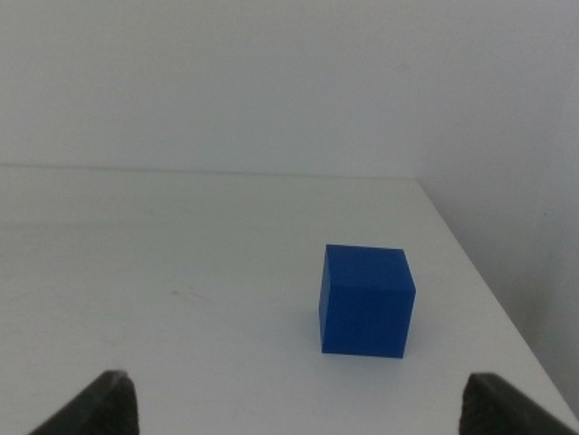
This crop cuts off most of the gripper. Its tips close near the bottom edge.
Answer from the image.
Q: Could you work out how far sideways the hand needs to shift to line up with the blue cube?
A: 0.049 meters right.
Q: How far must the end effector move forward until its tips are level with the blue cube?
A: 0.237 meters.
